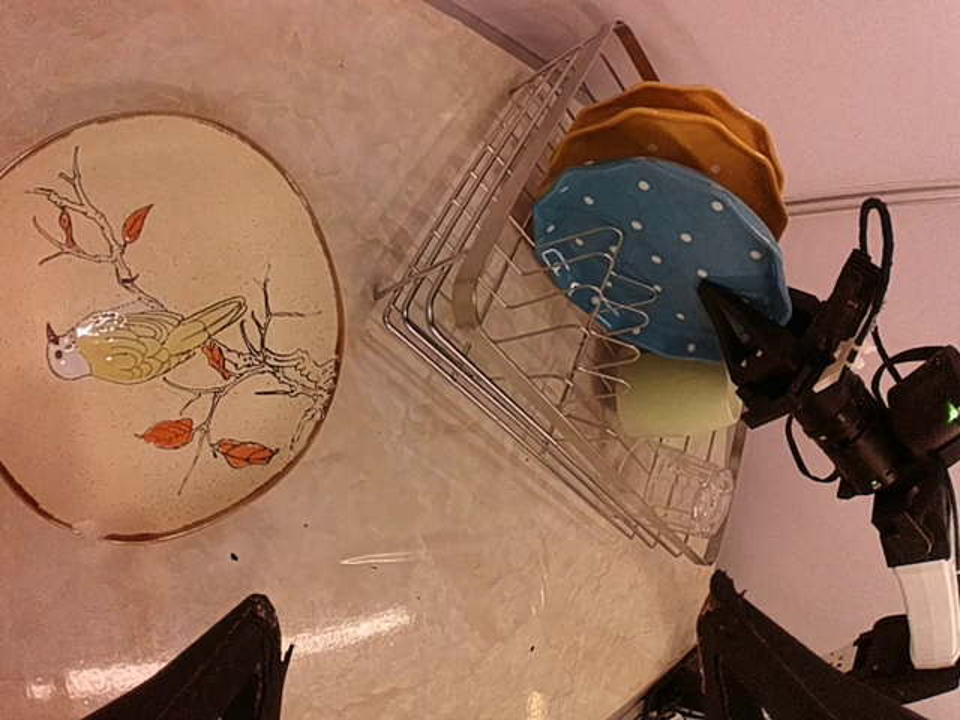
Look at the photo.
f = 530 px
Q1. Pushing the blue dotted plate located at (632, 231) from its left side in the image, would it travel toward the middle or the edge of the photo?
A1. the edge

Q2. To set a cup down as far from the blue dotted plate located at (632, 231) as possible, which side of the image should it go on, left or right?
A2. left

